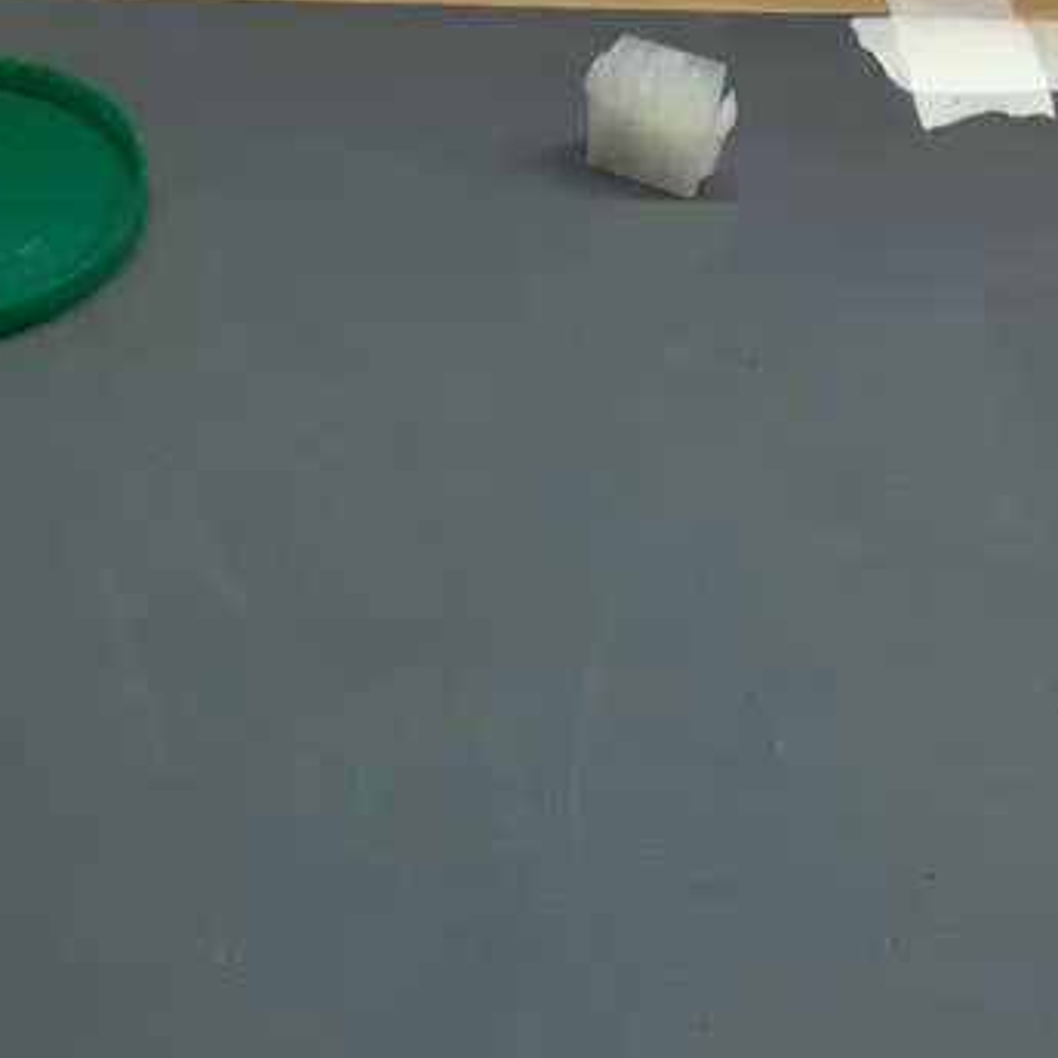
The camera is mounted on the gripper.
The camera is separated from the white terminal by 38 cm.
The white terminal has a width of 3 cm.
